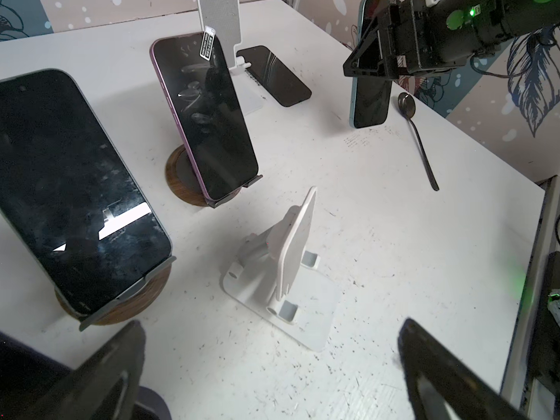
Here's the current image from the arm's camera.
fingertips—the black phone at column 21, row 126 distance? (Unit: cm)
=> Estimated at 19 centimetres.
Camera view: the white folding plastic stand at column 218, row 2 left or right of the gripper?
=> From what I can see, left.
How far does the hand have to reach forward to get level with the white folding plastic stand at column 218, row 2? (Unit: cm)
=> Looks like 34 centimetres.
how about the white folding plastic stand at column 218, row 2, up or down from the gripper axis in the gripper cam?
=> I'd say up.
